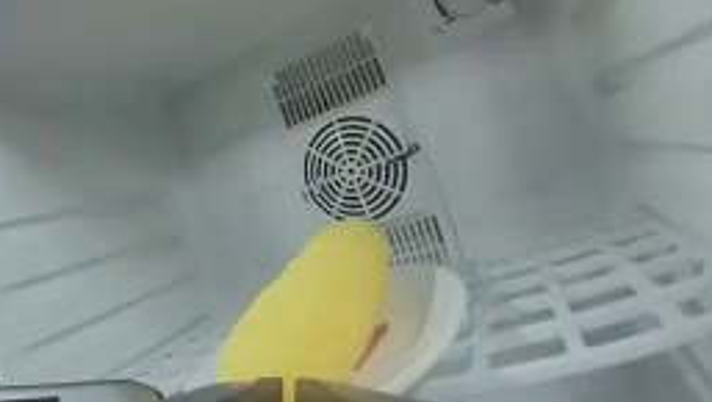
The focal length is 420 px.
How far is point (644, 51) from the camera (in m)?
0.145
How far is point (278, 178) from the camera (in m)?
0.346
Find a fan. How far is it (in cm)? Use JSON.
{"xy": [356, 162], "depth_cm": 31.0}
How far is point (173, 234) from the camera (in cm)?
36.9
